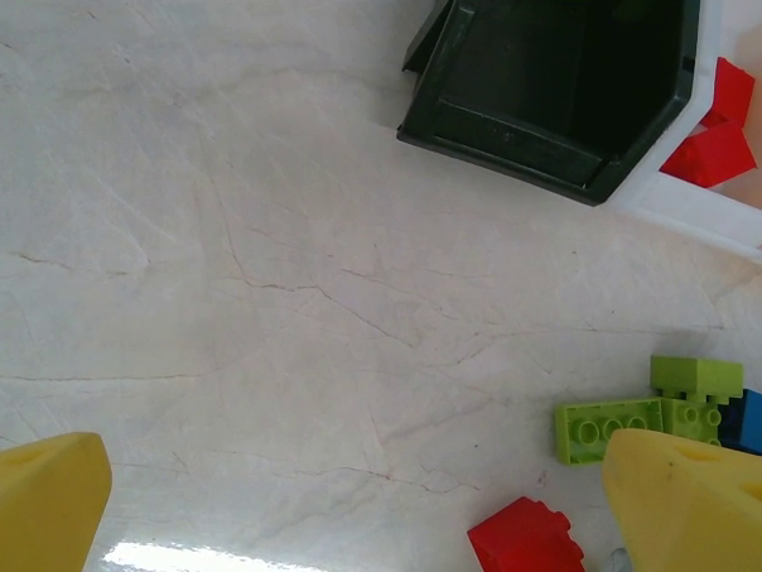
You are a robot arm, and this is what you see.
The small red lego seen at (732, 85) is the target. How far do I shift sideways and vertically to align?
Right 24.6 cm, then up 4.1 cm.
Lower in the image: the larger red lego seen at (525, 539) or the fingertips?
The larger red lego seen at (525, 539).
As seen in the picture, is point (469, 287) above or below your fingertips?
Above.
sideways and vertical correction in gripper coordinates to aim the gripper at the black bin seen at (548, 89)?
Right 12.0 cm, then up 4.0 cm.
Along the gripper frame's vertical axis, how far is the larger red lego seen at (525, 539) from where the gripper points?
Down 14.5 cm.
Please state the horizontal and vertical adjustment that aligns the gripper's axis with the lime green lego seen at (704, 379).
Right 19.2 cm, then down 9.8 cm.
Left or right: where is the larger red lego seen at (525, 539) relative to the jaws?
Right.
